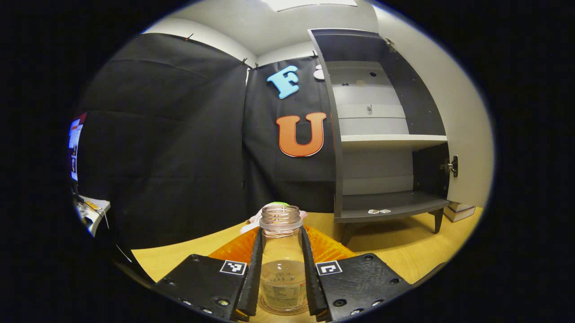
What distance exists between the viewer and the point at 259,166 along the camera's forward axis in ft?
2.819

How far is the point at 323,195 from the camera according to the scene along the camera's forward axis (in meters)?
0.715

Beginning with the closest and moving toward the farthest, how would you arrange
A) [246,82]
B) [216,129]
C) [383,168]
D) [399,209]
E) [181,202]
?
[399,209]
[383,168]
[181,202]
[216,129]
[246,82]

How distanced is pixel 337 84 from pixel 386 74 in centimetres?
28.5

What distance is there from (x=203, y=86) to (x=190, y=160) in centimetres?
52.7

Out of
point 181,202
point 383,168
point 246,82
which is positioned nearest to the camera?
point 383,168

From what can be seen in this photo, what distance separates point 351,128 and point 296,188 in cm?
45.0

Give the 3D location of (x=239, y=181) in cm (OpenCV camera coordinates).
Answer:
(-28.7, 13.6, 86.1)

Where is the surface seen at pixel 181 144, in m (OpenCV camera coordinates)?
(-0.548, -0.108, 0.609)

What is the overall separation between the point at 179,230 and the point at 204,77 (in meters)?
1.046

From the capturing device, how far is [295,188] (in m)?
0.770

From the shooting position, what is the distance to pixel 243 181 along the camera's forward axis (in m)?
0.886

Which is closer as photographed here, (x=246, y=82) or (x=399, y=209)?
(x=399, y=209)

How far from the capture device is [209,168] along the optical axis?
28.33 inches

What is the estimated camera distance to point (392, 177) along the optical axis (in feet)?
1.471

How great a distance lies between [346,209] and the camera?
1.086 feet

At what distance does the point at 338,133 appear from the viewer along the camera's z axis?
28.1cm

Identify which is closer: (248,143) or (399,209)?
(399,209)

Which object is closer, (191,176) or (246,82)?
(191,176)

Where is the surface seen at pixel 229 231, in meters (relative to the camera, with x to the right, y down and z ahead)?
(-0.219, 0.306, 0.472)

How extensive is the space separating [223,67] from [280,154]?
85.5cm

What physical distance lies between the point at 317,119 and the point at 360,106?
270 millimetres

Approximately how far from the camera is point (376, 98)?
48.3cm
